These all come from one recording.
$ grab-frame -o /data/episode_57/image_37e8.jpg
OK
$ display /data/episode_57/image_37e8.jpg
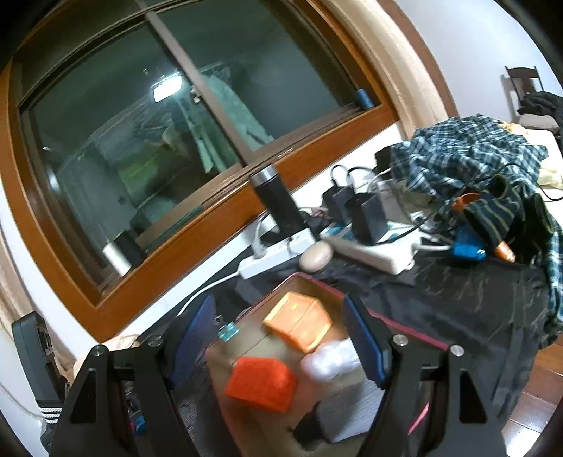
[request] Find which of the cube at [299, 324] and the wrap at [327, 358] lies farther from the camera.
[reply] cube
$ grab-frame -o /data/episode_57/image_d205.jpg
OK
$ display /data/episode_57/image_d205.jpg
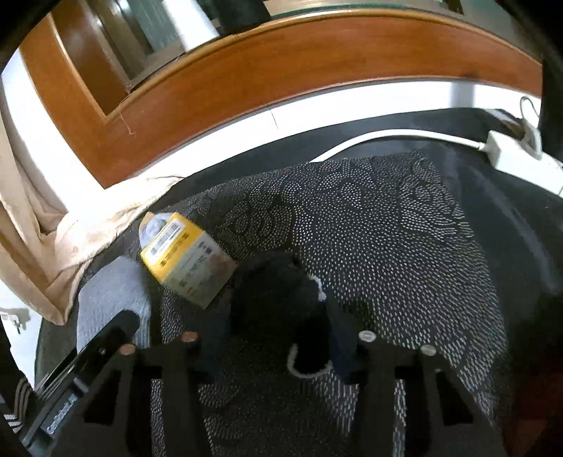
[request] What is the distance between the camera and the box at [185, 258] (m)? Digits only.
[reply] 0.128
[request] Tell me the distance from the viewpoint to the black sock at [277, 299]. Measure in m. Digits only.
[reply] 0.102
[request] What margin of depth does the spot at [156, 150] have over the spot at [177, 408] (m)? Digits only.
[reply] 0.230
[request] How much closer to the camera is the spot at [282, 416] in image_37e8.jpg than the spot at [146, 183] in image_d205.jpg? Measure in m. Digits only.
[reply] 0.122
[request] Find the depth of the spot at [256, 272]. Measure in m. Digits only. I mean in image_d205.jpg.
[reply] 0.109
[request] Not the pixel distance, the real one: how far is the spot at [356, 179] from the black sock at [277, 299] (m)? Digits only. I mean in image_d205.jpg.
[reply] 0.138
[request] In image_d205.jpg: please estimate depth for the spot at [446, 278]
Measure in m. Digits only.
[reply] 0.107
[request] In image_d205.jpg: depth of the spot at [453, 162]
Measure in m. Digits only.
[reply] 0.155
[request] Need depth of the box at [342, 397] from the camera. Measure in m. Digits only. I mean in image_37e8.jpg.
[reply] 0.134
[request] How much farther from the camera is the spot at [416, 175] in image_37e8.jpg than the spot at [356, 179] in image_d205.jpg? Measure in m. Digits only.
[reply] 0.126
